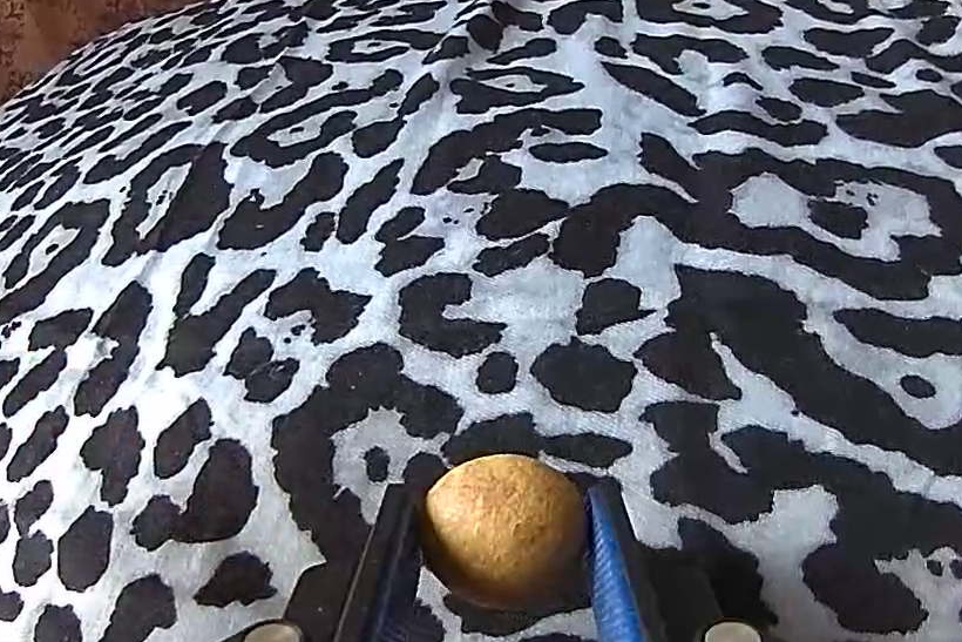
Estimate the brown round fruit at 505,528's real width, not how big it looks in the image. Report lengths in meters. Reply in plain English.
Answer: The true width of the brown round fruit at 505,528 is 0.025 meters.
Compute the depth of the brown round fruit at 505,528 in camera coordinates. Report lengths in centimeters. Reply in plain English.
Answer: From the lens, the brown round fruit at 505,528 is about 10.7 centimeters away.
